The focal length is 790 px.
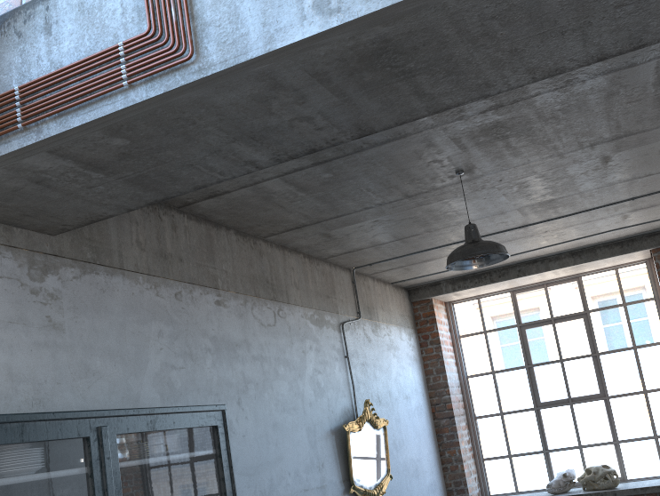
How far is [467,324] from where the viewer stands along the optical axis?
38.6 feet

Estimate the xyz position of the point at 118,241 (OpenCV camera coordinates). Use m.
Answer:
(-1.43, -0.05, 5.29)

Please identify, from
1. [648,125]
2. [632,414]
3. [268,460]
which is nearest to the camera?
[648,125]

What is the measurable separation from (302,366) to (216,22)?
4.82 m

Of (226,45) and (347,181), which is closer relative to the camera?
(226,45)

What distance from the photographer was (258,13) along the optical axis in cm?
302

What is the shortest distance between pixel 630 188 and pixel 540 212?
2.87 feet

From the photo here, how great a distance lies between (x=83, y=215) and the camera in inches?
175

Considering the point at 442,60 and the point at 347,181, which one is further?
the point at 347,181

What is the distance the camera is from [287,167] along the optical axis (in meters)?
5.62

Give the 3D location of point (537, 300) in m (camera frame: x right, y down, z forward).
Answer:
(2.98, 0.75, 11.41)

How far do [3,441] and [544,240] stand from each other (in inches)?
294

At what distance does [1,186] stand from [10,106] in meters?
0.53

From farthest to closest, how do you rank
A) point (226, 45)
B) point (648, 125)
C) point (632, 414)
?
point (632, 414)
point (648, 125)
point (226, 45)

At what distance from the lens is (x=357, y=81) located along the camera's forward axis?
335 cm

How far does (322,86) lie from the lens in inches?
132

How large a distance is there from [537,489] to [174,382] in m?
7.23

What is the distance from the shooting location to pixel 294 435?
698 cm

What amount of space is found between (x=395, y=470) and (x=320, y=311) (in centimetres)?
231

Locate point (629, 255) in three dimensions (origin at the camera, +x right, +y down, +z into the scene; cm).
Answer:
(387, 10, 1036)

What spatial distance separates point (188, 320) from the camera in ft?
19.2

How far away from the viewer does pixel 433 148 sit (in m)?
5.72

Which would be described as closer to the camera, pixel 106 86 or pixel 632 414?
pixel 106 86
